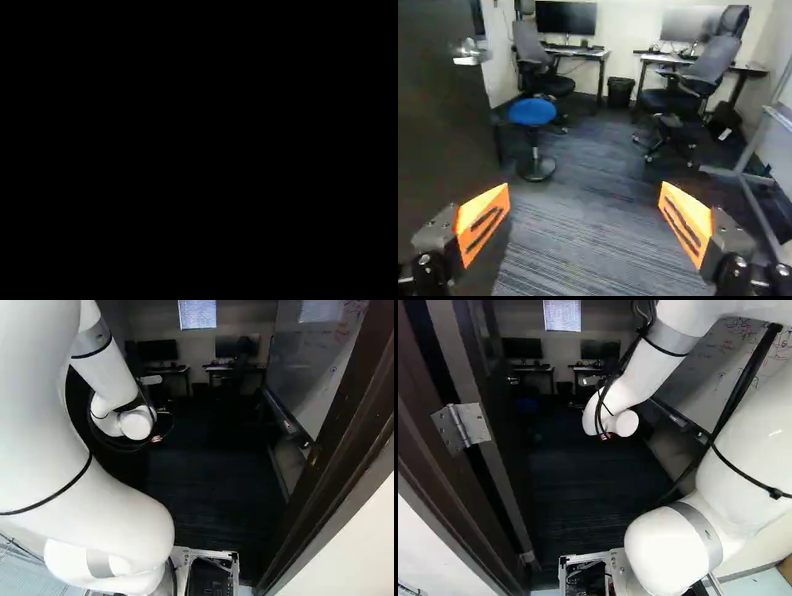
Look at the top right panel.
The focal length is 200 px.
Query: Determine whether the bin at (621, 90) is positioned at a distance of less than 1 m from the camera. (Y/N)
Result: N.
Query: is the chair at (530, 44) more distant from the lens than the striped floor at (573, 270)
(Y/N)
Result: Y.
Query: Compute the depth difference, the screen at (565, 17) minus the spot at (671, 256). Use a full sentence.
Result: Compared with the spot at (671, 256), the screen at (565, 17) is farther from the lens by 1.34 m.
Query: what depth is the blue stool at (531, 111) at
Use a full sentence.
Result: The blue stool at (531, 111) is at a depth of 1.31 m.
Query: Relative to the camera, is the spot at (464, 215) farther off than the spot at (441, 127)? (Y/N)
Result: N.
